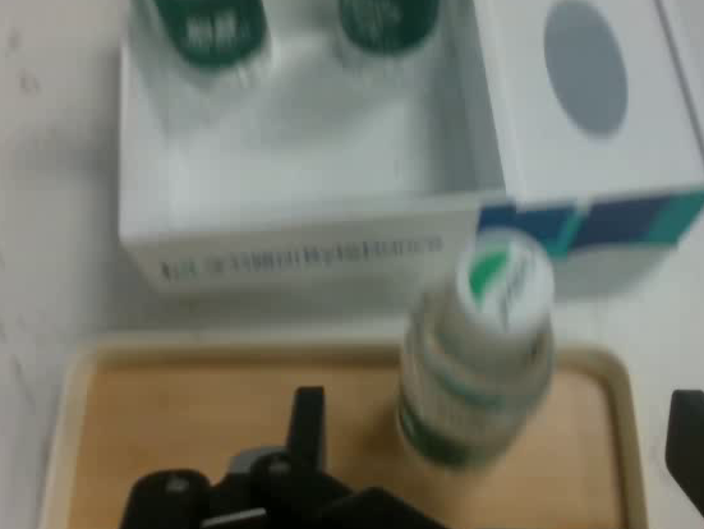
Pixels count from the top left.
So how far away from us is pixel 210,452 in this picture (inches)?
Estimated at 16.2 inches.

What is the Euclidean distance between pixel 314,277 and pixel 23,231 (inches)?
roughly 7.2 inches

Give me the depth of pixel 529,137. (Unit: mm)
Close to 387 millimeters.

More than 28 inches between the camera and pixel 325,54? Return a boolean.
False

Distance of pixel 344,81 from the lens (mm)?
Roughly 497 millimeters from the viewpoint.

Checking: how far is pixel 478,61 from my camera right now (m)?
The depth is 0.415 meters.

